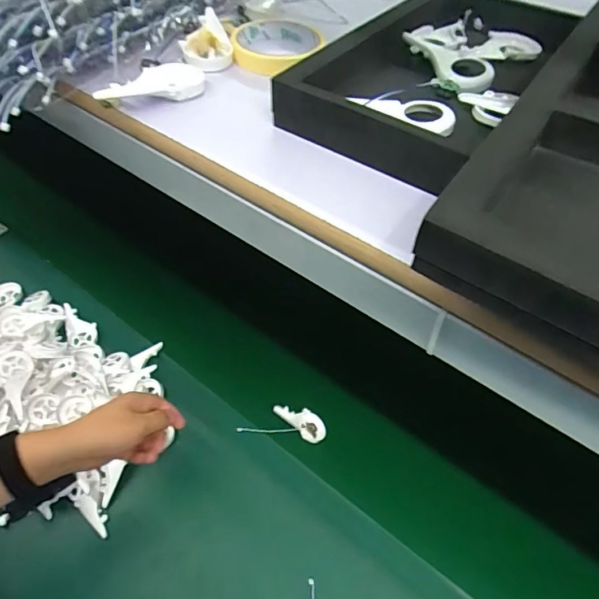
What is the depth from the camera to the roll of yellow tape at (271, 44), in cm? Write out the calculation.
Edges: (231, 43), (324, 43)
Physical size across the view ≈ 9.0 cm
Apparent size = 324 − 231 = 93 px
Focal length ≈ 440 px
Depth = focal length × physical size / apparent size = 440 × 9.0 / 93 = 42.6 cm
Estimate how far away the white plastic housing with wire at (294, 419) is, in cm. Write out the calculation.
Edges: (237, 428), (322, 441)
Physical size across the view ≈ 12.4 cm
Apparent size = √((322 − 237)² + (441 − 428)²) = 86 px
Depth = focal length × physical size / apparent size = 440 × 12.4 / 86 = 63.4 cm
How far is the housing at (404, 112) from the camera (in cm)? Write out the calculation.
Edges: (347, 97), (449, 135)
Physical size across the view ≈ 8.2 cm
Apparent size = √((449 − 347)² + (135 − 97)²) = 109 px
Depth = focal length × physical size / apparent size = 440 × 8.2 / 109 = 33.1 cm
